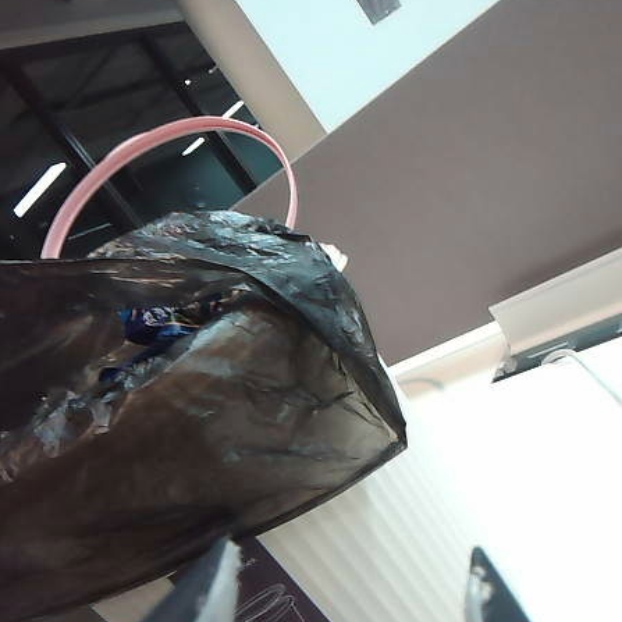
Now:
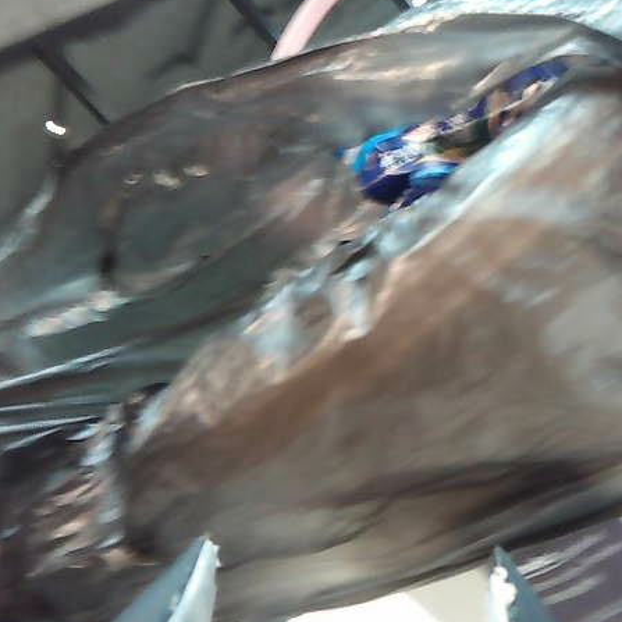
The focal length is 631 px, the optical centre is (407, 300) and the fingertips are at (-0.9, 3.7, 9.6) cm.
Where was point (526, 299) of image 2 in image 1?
[200, 414]
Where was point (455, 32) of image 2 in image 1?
[186, 265]
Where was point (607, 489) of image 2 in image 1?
[246, 520]
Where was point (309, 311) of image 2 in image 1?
[78, 418]
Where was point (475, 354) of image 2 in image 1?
[168, 441]
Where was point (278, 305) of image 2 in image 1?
[59, 414]
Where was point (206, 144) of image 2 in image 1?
[8, 297]
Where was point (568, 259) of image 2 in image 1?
[226, 393]
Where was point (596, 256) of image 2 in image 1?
[242, 392]
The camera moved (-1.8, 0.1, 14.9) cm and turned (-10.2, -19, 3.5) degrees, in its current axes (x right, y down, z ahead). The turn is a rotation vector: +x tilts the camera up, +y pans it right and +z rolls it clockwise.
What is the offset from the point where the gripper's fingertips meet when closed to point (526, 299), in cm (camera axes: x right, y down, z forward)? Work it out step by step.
Match in image 1: (200, 414)
Lens distortion: small
Corrected for the turn = (200, 414) rotated by (10.2, 19, -3.5) degrees = (422, 302)
Disparity in x = 422 - 526 = -104 px
Pixels from centre = 422 - 407 = 15 px
Depth = (focal length * move right - pixels from centre * move ahead) / disparity = (631 * (-1.8) - 15 * 14.9) / (-104) = (-1135.8 - 223.5) / (-104) = -1359.3 / (-104) = 13.1 cm
Right of the camera = (x - centre x) * depth / focal length = (526 - 407) * 13.1 / 631 = 2.5 cm
Down from the camera = (y - centre y) * depth / focal length = (299 - 300) * 13.1 / 631 = 0.0 cm
From the fingertips = (right, down, depth) - fingertips = (2.5, 0.0, 13.1) - (-0.9, 3.7, 9.6) = (3.4, -3.7, 3.5) cm
Between the fingers? no
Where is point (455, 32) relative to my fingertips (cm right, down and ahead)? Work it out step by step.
Match in image 1: (186, 265)
Lens distortion: small
Corrected for the turn = (186, 265) rotated by (10.2, 19, -3.5) degrees = (397, 161)
Disparity in y = 161 - 32 = 129 px
Pixels from centre = 161 - 300 = -139 px
Depth = (focal length * move down - pixels from centre * move ahead) / disparity = (631 * 0.1 - (-139) * 14.9) / 129 = (63.1 - (-2071.1)) / 129 = 2134.2 / 129 = 16.5 cm
Right of the camera = (x - centre x) * depth / focal length = (455 - 407) * 16.5 / 631 = 1.3 cm
Down from the camera = (y - centre y) * depth / focal length = (32 - 300) * 16.5 / 631 = -7.0 cm
From the fingertips = (right, down, depth) - fingertips = (1.3, -7.0, 16.5) - (-0.9, 3.7, 9.6) = (2.2, -10.7, 6.9) cm
Between the fingers? no
